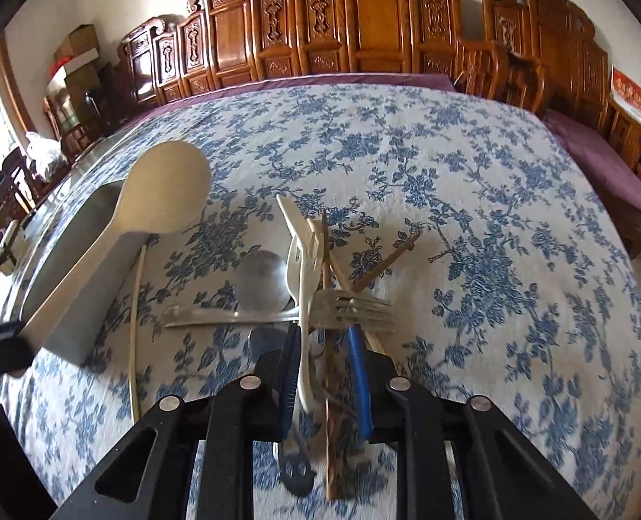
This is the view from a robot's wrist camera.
1. Say the depth of the table at (x=499, y=235).
(A) 2 cm
(B) 19 cm
(C) 10 cm
(D) 5 cm
B
2. Say the depth of the metal fork at (x=352, y=311).
(A) 11 cm
(B) 7 cm
(C) 16 cm
C
3. Say the depth of the surface at (x=189, y=300).
(A) 14 cm
(B) 10 cm
(C) 27 cm
(D) 19 cm
D
4. Say the depth of the surface at (x=267, y=344).
(A) 9 cm
(B) 16 cm
(C) 3 cm
(D) 5 cm
B
5. Say the depth of the surface at (x=207, y=85).
(A) 67 cm
(B) 111 cm
B
